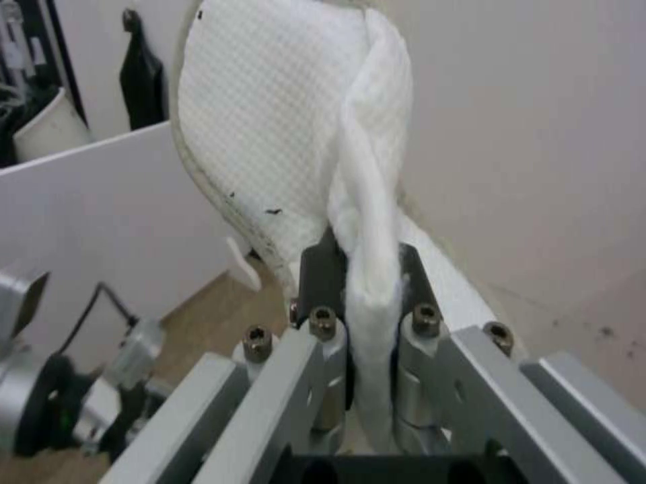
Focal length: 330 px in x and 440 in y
The distance from the camera to the spot at (558,154) is 571 millimetres.
Measured in 3D, the distance from the spot at (293,172) to the spot at (556,248) is 670 millimetres.
Of the spot at (632,228) and the spot at (231,341), the camera is farther from the spot at (231,341).
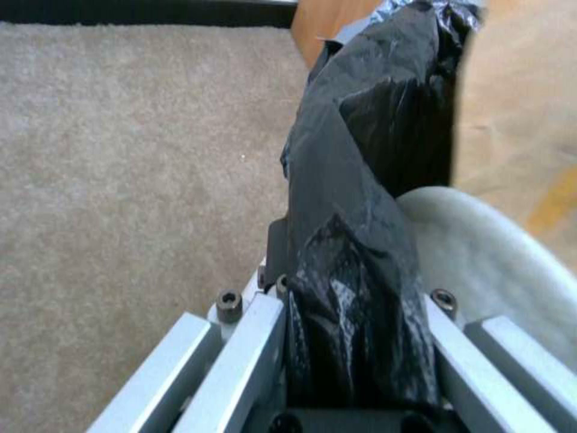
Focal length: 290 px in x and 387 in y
The distance from the camera to the spot at (52,91) is 467 millimetres.
Measured in 3D, the distance from the spot at (14,214) to the spot at (469,371) is 509 millimetres.
Of the spot at (14,214) and the spot at (139,46), the camera is farther from the spot at (139,46).
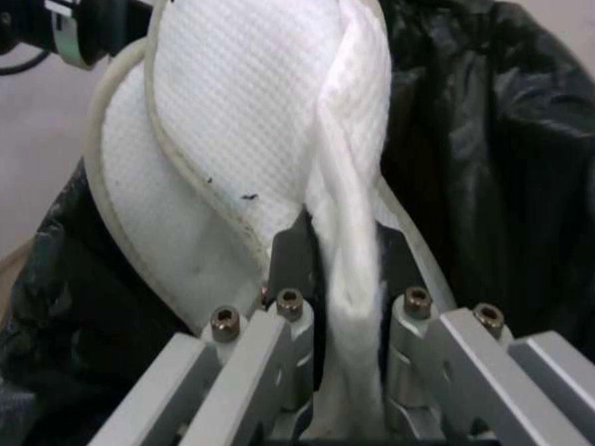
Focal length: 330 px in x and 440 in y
The distance from the camera to the spot at (14,100) is 592 millimetres.
Measured in 3D, the distance from the spot at (245,140) to the spot at (111,152) is 74 millimetres.
Of the spot at (111,152) and the spot at (292,123), the camera is farther from the spot at (111,152).
